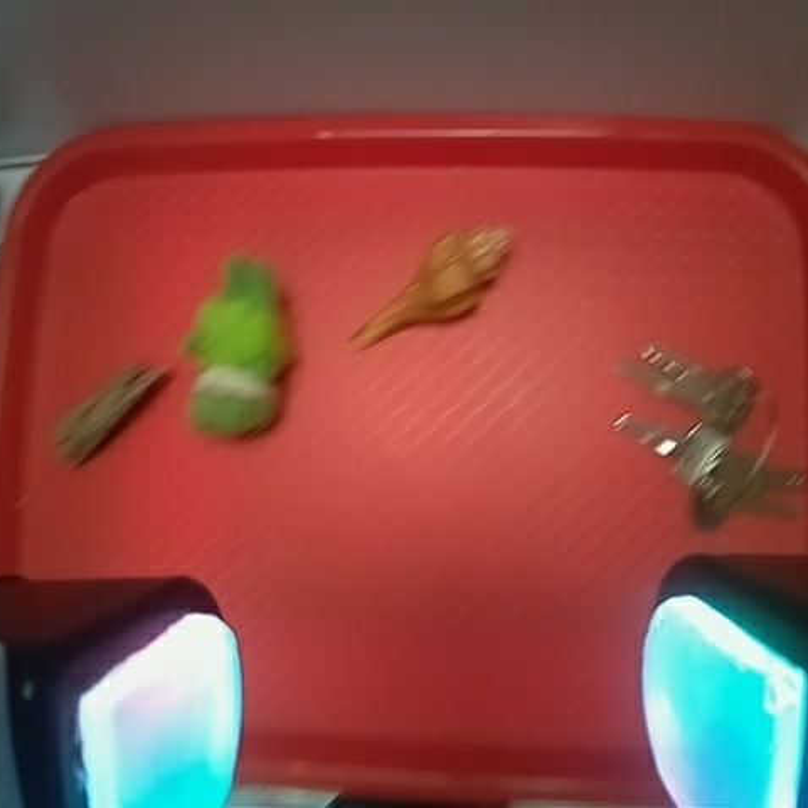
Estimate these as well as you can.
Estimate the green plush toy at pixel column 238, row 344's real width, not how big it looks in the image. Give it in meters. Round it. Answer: Around 0.05 meters.
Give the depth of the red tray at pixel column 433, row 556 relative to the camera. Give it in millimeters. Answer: Around 251 millimeters.
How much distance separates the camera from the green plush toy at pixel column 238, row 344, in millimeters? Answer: Around 239 millimeters.
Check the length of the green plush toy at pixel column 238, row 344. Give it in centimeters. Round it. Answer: Around 8 centimeters.
